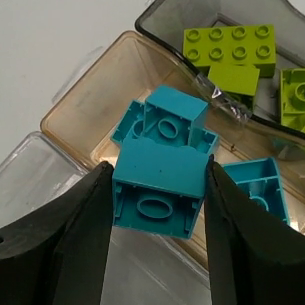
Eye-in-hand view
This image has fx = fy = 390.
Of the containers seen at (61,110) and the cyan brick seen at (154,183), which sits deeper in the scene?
the containers

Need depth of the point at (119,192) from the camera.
13.9 centimeters

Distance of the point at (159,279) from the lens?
24.7 centimeters

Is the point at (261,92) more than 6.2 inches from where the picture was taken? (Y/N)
Y

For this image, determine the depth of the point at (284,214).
20.1 centimeters

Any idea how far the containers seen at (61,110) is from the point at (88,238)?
14.0 centimeters

